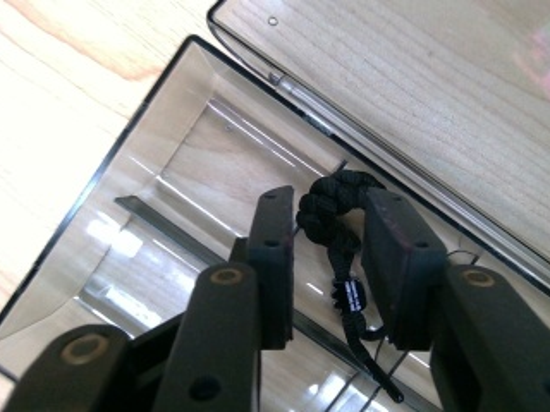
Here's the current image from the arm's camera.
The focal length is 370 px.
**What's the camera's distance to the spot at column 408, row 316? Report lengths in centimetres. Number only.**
7.5

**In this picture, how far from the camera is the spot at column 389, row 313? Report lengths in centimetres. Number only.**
7.9

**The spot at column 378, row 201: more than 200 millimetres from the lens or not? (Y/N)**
N.

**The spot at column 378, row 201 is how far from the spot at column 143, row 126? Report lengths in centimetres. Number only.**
7.8

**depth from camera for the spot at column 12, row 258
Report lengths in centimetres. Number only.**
16.9

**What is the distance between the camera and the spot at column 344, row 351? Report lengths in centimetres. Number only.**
16.0

